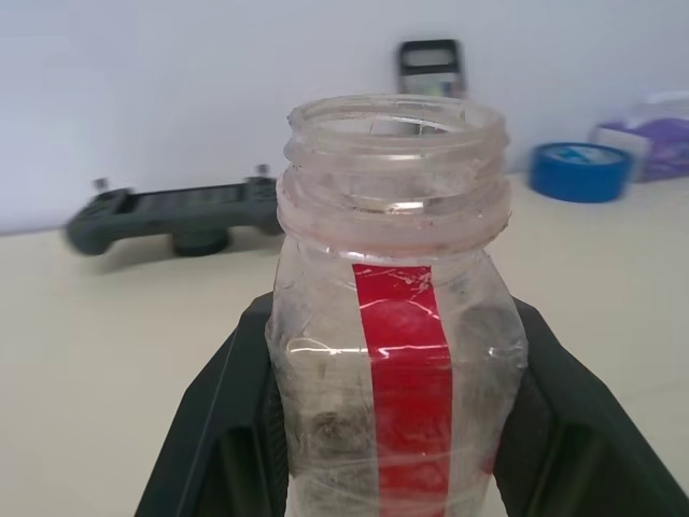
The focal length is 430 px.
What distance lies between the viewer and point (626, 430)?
60mm

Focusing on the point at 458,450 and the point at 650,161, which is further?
the point at 650,161

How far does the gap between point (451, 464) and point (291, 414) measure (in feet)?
0.088

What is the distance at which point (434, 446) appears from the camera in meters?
0.065

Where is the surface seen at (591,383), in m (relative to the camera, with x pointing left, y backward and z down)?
(-0.037, -0.063, 0.019)

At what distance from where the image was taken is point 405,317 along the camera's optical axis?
64 mm

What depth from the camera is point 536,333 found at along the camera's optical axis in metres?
0.071

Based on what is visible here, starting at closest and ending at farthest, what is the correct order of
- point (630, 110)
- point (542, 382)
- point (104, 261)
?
point (542, 382)
point (104, 261)
point (630, 110)

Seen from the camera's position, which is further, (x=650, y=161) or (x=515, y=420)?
(x=650, y=161)

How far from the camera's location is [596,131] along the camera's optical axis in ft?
2.046

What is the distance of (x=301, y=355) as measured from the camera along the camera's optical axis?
2.46 inches

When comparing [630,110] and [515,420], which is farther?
[630,110]

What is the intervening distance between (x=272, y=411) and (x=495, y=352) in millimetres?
34

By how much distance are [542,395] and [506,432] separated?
12mm

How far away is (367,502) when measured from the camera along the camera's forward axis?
7.1 cm

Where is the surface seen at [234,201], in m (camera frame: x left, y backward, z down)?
(0.109, -0.421, -0.057)

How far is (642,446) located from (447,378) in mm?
30

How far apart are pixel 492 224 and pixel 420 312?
2.0 centimetres

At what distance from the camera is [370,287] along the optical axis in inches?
2.64

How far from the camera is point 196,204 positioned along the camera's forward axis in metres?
0.425

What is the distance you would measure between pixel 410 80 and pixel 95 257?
0.413m

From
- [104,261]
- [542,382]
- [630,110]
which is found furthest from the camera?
[630,110]

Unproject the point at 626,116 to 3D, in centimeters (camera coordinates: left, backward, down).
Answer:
(-39.6, -59.1, -20.2)
